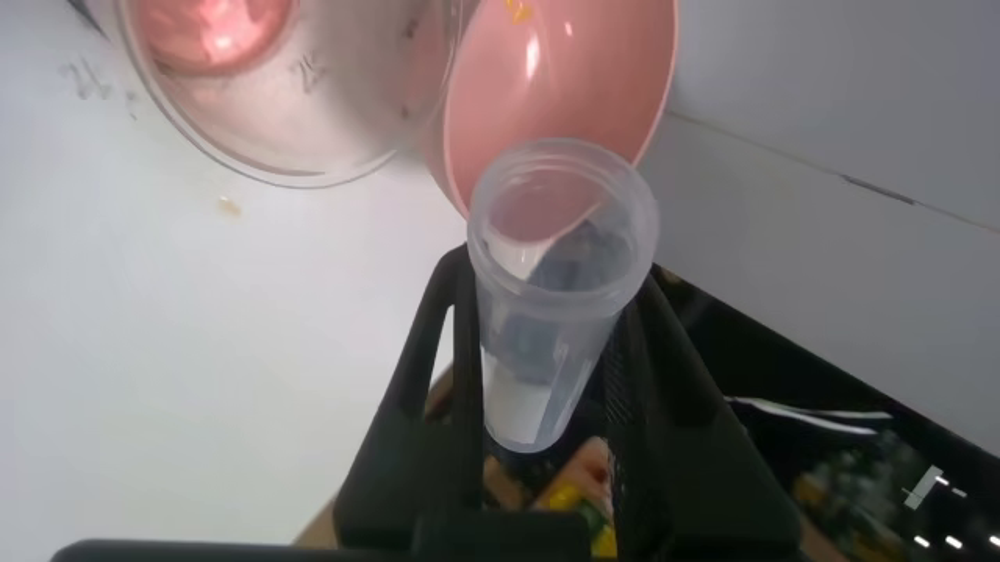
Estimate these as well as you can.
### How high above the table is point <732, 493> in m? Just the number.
0.221

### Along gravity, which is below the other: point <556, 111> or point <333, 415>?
point <333, 415>

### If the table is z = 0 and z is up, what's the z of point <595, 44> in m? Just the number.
0.034

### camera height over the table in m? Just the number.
0.226

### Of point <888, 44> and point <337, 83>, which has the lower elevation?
point <337, 83>

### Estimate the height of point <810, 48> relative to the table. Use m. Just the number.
0.104

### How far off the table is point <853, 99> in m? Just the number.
0.132

